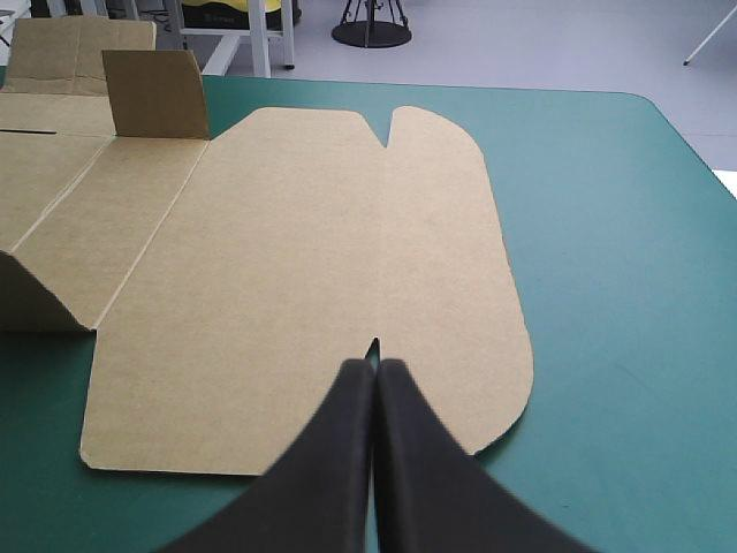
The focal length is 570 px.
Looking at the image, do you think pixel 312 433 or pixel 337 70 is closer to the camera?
pixel 312 433

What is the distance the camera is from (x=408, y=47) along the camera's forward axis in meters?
3.01

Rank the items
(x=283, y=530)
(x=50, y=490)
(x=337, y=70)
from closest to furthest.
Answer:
(x=283, y=530) → (x=50, y=490) → (x=337, y=70)

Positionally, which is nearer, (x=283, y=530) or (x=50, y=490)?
(x=283, y=530)

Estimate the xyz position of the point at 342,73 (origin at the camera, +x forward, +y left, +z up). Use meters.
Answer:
(2.711, 0.117, 0.839)

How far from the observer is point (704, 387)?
0.35m

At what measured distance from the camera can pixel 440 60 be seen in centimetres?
289.3

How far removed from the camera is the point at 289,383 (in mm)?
332

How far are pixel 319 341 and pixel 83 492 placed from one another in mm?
147

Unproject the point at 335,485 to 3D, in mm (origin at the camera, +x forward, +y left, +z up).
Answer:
(74, 4, -30)

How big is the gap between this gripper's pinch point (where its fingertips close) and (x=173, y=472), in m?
0.21

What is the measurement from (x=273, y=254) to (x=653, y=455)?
0.904 feet

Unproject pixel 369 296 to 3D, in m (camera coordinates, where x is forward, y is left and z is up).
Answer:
(0.395, -0.001, -0.033)

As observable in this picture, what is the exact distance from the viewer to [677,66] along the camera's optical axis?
116.31 inches

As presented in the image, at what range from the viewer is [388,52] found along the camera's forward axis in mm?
2952

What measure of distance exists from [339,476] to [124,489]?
251mm

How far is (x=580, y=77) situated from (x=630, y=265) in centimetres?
261.4

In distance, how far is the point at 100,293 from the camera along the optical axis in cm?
38.3

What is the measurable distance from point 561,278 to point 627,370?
0.09 metres

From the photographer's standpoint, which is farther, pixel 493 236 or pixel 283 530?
pixel 493 236

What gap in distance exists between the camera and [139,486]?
0.926 feet

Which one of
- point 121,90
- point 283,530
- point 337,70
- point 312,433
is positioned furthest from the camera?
point 337,70

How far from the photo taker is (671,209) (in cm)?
50.9

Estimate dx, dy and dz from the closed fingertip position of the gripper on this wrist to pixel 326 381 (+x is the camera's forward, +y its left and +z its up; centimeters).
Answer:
(21.2, 2.5, -4.6)

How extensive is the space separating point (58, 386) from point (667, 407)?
13.87 inches

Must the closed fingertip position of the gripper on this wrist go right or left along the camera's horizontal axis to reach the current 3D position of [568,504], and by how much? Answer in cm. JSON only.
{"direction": "right", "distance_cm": 9.9}

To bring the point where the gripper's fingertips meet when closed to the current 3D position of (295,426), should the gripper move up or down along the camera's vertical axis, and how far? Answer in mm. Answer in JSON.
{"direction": "down", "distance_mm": 64}
